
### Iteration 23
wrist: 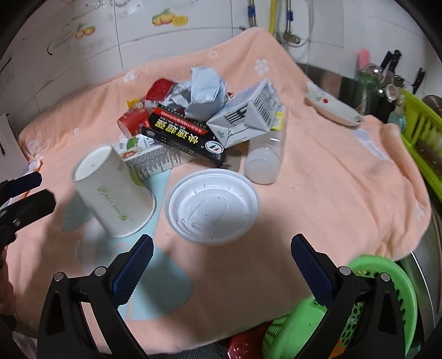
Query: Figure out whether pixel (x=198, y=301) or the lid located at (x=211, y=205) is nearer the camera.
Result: pixel (x=198, y=301)
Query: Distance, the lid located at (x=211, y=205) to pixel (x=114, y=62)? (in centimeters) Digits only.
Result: 47.3

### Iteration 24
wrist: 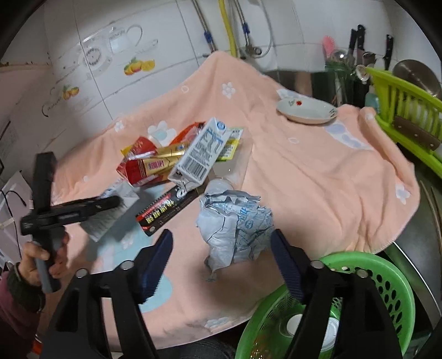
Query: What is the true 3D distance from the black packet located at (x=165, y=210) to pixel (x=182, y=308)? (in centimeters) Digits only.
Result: 15.1
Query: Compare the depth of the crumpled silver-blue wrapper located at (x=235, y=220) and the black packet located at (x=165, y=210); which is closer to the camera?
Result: crumpled silver-blue wrapper
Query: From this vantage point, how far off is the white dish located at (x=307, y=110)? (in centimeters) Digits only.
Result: 42.7
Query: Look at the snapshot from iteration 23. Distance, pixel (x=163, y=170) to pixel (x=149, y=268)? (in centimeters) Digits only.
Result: 13.4

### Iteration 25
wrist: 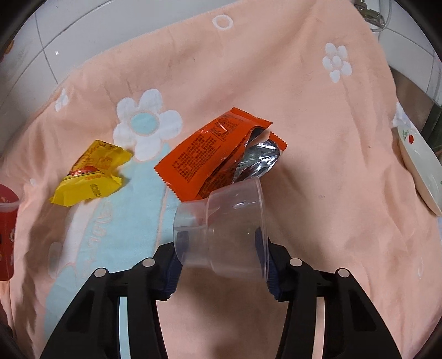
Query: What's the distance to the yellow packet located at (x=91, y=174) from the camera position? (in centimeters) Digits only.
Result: 14.5
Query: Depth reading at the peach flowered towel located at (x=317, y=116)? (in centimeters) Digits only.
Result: 14.9

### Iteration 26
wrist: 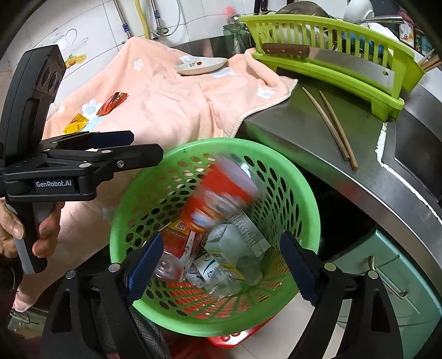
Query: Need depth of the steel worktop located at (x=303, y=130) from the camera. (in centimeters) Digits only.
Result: 20.9

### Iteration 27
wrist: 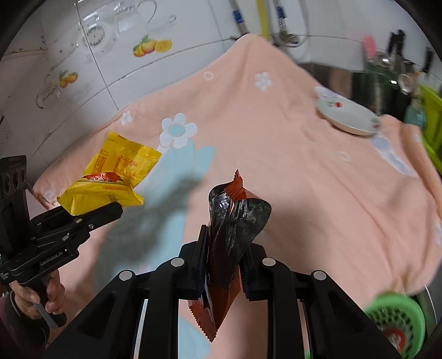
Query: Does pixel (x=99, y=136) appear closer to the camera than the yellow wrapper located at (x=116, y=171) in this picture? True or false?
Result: false
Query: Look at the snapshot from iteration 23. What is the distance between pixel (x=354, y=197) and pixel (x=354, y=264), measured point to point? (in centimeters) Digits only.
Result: 8.8
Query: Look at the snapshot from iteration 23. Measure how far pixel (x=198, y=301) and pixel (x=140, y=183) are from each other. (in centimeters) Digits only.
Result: 13.4
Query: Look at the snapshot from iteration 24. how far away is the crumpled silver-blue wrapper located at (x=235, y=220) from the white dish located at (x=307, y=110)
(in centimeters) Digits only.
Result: 44.6
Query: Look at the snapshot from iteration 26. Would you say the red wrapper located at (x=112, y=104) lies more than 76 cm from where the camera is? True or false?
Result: false
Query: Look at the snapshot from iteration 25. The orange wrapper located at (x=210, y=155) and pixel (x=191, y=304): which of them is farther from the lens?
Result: orange wrapper located at (x=210, y=155)
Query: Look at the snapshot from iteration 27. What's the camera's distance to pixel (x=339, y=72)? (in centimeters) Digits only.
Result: 33.6
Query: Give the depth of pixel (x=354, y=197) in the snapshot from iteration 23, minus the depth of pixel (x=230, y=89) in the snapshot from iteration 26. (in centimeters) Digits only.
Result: -13.6
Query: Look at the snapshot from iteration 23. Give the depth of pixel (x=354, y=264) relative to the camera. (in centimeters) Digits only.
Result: 14.9
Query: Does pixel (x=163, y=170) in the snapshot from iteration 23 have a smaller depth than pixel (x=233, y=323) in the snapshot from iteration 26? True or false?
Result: false
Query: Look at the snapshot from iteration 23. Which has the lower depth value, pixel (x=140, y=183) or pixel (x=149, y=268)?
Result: pixel (x=149, y=268)
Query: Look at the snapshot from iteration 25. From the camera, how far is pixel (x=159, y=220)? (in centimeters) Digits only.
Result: 14.7
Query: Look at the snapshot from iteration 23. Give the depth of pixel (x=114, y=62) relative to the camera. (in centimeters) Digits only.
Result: 30.1
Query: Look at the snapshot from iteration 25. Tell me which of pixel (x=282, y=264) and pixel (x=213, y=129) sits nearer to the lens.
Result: pixel (x=282, y=264)
